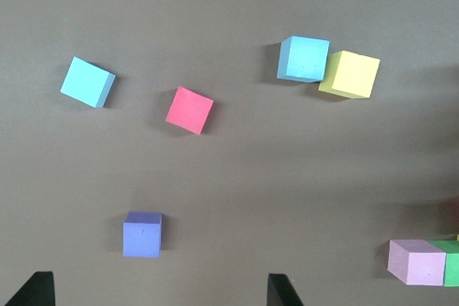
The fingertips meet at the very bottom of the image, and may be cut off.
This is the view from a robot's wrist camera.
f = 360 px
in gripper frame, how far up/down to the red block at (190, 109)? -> up by 10.2 cm
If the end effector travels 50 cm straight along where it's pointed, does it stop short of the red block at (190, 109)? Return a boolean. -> false
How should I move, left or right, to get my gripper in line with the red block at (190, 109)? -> right
